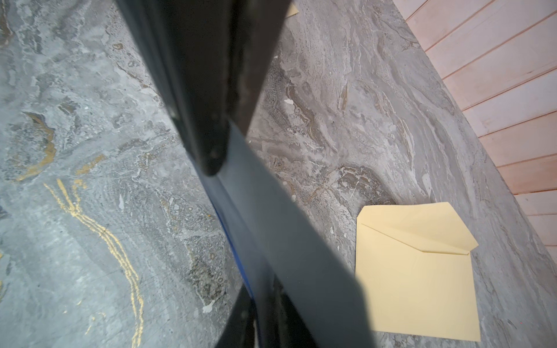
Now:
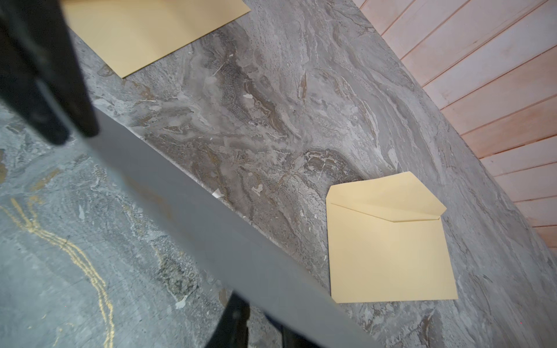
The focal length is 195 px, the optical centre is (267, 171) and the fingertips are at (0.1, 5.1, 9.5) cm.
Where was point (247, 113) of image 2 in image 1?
[287, 119]
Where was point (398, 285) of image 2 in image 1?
[421, 319]
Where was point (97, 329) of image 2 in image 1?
[127, 322]
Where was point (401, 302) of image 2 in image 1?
[422, 337]
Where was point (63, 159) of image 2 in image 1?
[109, 145]
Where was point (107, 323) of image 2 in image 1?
[137, 318]
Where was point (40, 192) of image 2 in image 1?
[84, 177]
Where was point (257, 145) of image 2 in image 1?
[293, 154]
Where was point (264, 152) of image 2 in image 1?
[300, 162]
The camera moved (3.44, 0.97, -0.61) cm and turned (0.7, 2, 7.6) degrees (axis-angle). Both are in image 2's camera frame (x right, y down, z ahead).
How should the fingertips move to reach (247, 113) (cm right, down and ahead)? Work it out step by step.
Match in image 1: (287, 119)
Lens distortion: small
Without the rotation = (287, 119) rotated by (-0.7, -2, -7.6) degrees = (273, 120)
Shift in x = 273 - 247 = 26 px
Pixels from centre = 273 - 267 = 6 px
Depth = (focal length * move right - pixels from centre * move ahead) / shift = (195 * 3.44 - 6 * (-0.61)) / 26 = (670.8 - (-3.66)) / 26 = 674.46 / 26 = 25.9 cm
Right of the camera: about -2.6 cm
Down from the camera: about -7.2 cm
Offset = (right, down, depth) - fingertips = (-2.6, -7.2, 25.9) - (0.1, 5.1, 9.5) = (-2.7, -12.3, 16.4) cm
Is that point where the fingertips would close? no
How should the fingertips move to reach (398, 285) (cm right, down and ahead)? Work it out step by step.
Match in image 1: (421, 319)
Lens distortion: small
Without the rotation = (421, 319) rotated by (-0.7, -2, -7.6) degrees = (429, 298)
Shift in x = 429 - 398 = 31 px
Pixels from centre = 429 - 267 = 162 px
Depth = (focal length * move right - pixels from centre * move ahead) / shift = (195 * 3.44 - 162 * (-0.61)) / 31 = (670.8 - (-98.82)) / 31 = 769.62 / 31 = 24.8 cm
Right of the camera: about 16.7 cm
Down from the camera: about 13.5 cm
Offset = (right, down, depth) - fingertips = (16.7, 13.5, 24.8) - (0.1, 5.1, 9.5) = (16.6, 8.4, 15.3) cm
Is that point where the fingertips would close? no
